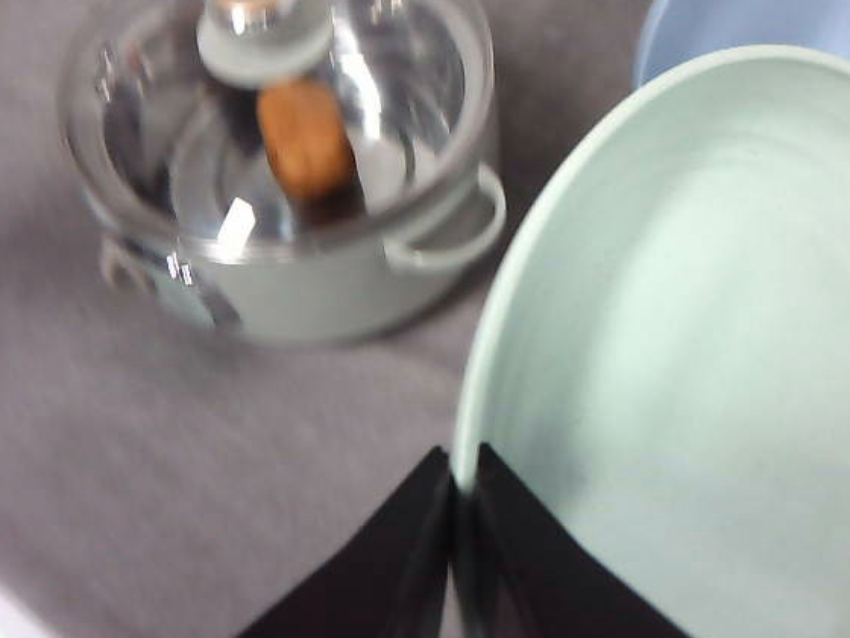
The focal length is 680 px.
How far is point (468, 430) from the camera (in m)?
0.113
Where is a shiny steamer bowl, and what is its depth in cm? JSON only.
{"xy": [208, 242], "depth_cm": 34.0}
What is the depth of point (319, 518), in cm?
41.0
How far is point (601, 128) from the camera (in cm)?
12.8
